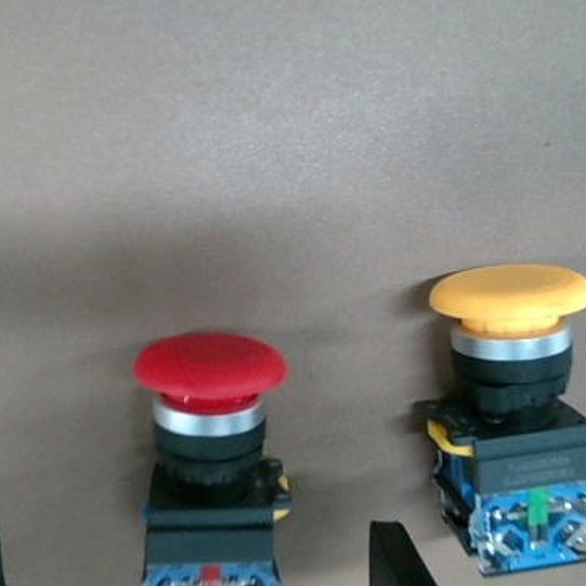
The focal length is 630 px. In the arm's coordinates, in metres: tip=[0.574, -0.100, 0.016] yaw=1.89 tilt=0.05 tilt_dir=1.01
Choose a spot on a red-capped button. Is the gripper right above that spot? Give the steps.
Red-capped button: at (207, 459)
Spot straight below the gripper: (185, 534)
Error right in the picture ~ 0.007 m
Error up in the picture ~ 0.023 m
Picture right, in the arm's axes = (cos(yaw), sin(yaw)) = (cos(1.89), sin(1.89)) = (-0.314, 0.949)
Picture up, in the arm's axes = (-sin(yaw), cos(yaw)) = (-0.949, -0.314)
Move = error right * picture right + error up * picture up = 0.007 * (-0.314, 0.949) + 0.023 * (-0.949, -0.314) = (-0.024, -0.001) m
Goal = tip + move = (0.574, -0.100) + (-0.024, -0.001) = (0.550, -0.101) m
Length of the move = sqrt((-0.024)**2 + (-0.001)**2) = 0.024 m
Lined up (within 0.02 m)? 0.024 >= 0.02, so no
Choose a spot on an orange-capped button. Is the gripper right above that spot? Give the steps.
Orange-capped button: at (514, 410)
Spot straight below the gripper: (185, 534)
Error right in the picture ~ 0.083 m
Error up in the picture ~ 0.034 m
Picture right, in the arm's axes = (cos(yaw), sin(yaw)) = (cos(1.89), sin(1.89)) = (-0.314, 0.949)
Picture up, in the arm's axes = (-sin(yaw), cos(yaw)) = (-0.949, -0.314)
Move = error right * picture right + error up * picture up = 0.083 * (-0.314, 0.949) + 0.034 * (-0.949, -0.314) = (-0.058, 0.068) m
Goal = tip + move = (0.574, -0.100) + (-0.058, 0.068) = (0.516, -0.032) m
Length of the move = sqrt((-0.058)**2 + 0.068**2) = 0.089 m
Lined up (within 0.02 m)? 0.089 >= 0.02, so no
